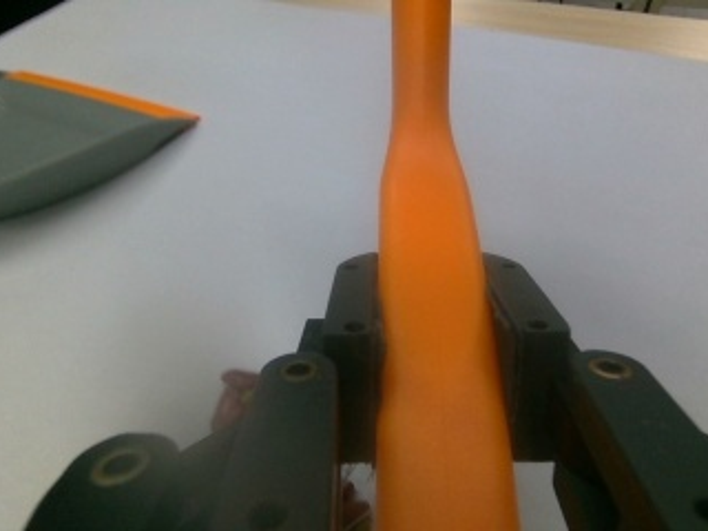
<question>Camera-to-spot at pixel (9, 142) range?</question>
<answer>The scene depth at the spot at pixel (9, 142) is 30.9 centimetres.</answer>
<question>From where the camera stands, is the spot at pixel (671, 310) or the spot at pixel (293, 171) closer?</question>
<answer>Out of the spot at pixel (671, 310) and the spot at pixel (293, 171), closest to the camera is the spot at pixel (671, 310).</answer>
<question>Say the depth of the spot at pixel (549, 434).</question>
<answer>The range from the camera to the spot at pixel (549, 434) is 7.4 centimetres.</answer>
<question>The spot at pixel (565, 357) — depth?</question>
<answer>The camera sees the spot at pixel (565, 357) at a depth of 7.2 centimetres.</answer>
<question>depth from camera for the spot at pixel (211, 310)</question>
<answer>The depth of the spot at pixel (211, 310) is 20.4 centimetres.</answer>
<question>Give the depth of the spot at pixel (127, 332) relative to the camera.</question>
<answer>The estimated depth of the spot at pixel (127, 332) from the camera is 20.3 centimetres.</answer>
